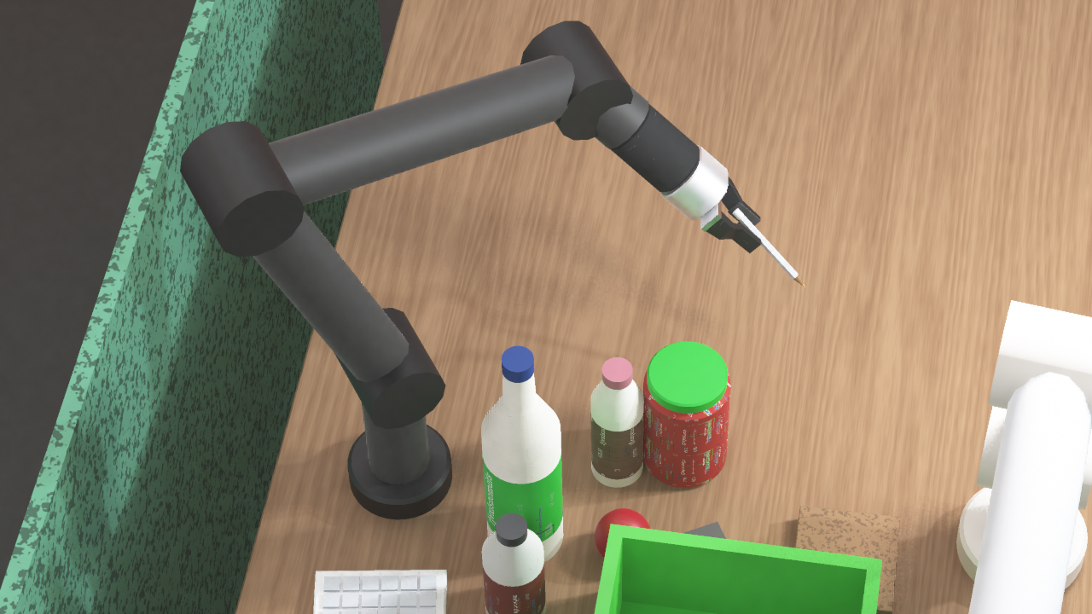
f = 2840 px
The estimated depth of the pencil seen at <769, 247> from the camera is 9.4 ft.
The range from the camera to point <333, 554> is 9.3 ft.
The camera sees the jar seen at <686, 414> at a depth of 9.1 ft.
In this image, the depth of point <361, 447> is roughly 9.4 ft.
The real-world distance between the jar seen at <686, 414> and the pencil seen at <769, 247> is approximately 0.7 ft.
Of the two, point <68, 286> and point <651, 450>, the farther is point <68, 286>.
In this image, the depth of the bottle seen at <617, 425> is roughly 9.2 ft.
